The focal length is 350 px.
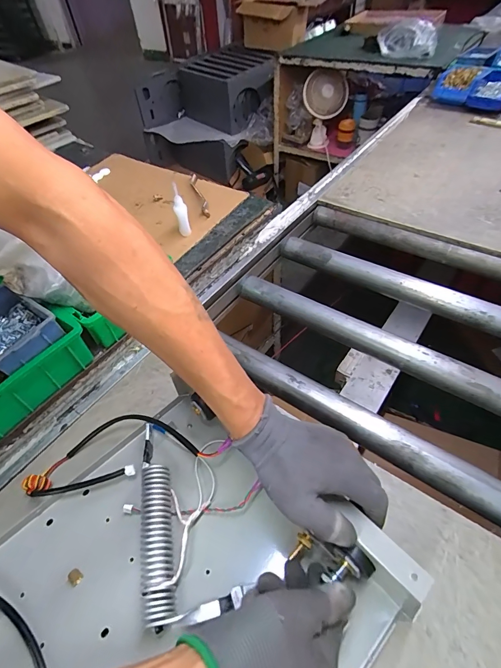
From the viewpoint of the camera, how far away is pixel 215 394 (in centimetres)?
30.5

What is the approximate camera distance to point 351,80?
1.691 m

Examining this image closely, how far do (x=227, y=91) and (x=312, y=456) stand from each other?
212.4 centimetres

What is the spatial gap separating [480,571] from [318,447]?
0.216 m

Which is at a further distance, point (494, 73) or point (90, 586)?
point (494, 73)

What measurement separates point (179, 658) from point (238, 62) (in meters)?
2.431

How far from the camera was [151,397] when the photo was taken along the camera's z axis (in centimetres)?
51.2

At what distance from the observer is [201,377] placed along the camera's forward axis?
11.78 inches

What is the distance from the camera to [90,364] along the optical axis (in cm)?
54.3

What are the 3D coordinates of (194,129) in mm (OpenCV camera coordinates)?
(-327, -1184, 2030)

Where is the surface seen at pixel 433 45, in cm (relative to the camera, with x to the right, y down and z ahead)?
(67.2, -106.2, 130.8)

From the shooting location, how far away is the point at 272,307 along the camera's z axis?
66.5cm

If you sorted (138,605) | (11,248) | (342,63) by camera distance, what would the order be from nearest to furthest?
(138,605), (11,248), (342,63)

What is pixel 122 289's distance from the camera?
0.267 metres

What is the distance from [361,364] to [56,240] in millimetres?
688

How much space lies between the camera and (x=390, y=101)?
1.818 meters

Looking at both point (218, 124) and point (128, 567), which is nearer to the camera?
point (128, 567)

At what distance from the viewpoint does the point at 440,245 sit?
70.4cm

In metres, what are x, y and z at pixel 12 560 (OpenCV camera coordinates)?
(-0.253, 0.241, 0.371)

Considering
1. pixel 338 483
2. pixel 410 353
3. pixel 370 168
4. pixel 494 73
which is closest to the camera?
pixel 338 483

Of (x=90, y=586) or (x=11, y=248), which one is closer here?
(x=90, y=586)

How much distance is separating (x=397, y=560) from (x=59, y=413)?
1.496 ft

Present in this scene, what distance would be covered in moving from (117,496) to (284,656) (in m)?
0.248
